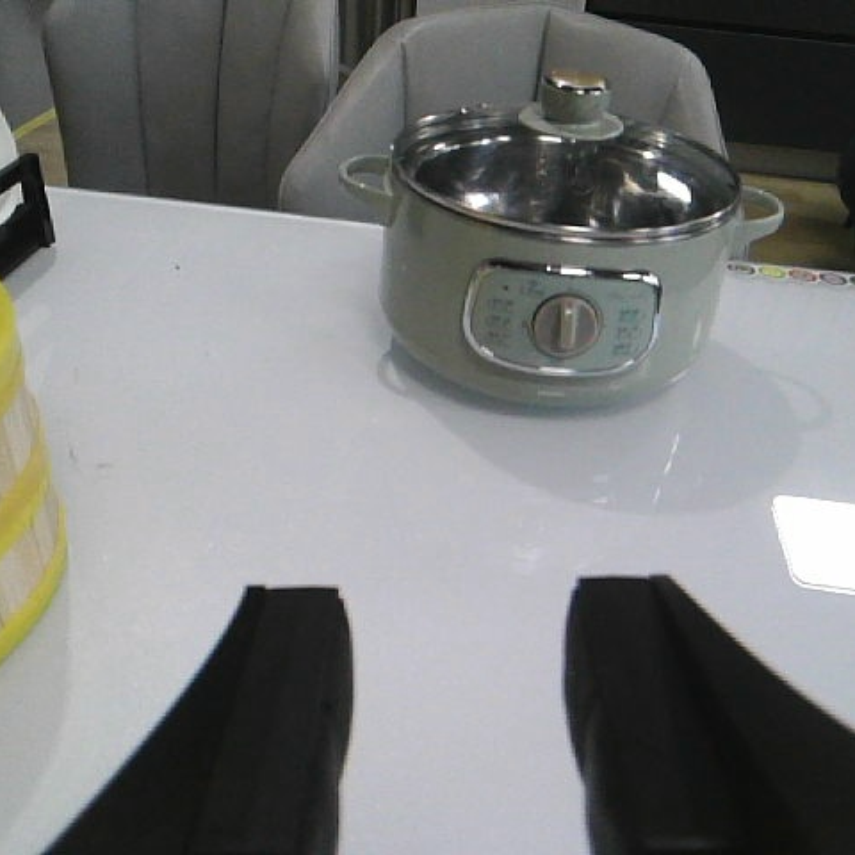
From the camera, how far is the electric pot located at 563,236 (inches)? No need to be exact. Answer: 20 in
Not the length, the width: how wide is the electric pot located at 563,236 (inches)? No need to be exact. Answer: 10 in
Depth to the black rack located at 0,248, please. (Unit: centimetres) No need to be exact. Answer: 69 cm
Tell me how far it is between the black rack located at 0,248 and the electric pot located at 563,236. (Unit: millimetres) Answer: 451 mm
